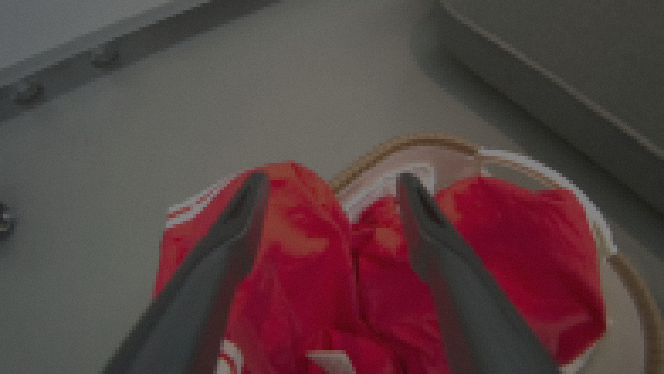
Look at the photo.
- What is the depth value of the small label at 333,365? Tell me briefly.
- Depth: 18.8 cm.
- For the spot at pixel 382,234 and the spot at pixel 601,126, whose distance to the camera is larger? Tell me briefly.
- The spot at pixel 601,126, by depth.
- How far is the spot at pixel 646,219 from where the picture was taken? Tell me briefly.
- 41.5 cm from the camera.
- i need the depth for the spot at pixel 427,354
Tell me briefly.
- I'd estimate 21.9 cm.
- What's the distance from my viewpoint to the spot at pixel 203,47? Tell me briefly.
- It's 48.6 cm away.
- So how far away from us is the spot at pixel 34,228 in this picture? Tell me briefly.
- Looks like 34.4 cm.
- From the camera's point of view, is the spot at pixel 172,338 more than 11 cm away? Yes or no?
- no
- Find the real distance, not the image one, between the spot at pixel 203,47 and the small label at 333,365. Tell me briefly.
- Approximately 48.2 cm.
